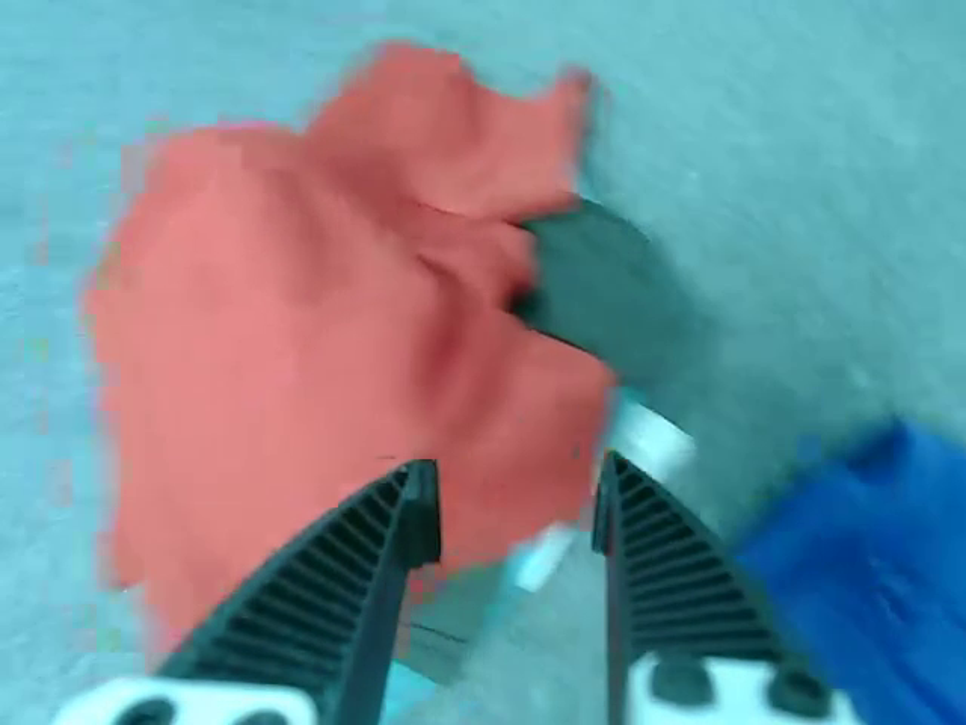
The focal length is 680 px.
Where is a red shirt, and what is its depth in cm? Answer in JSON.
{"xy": [302, 331], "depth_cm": 18.5}
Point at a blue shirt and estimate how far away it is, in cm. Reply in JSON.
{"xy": [861, 559], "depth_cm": 26.0}
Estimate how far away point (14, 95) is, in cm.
32.7
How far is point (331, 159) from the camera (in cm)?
28.9
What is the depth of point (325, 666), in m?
0.081
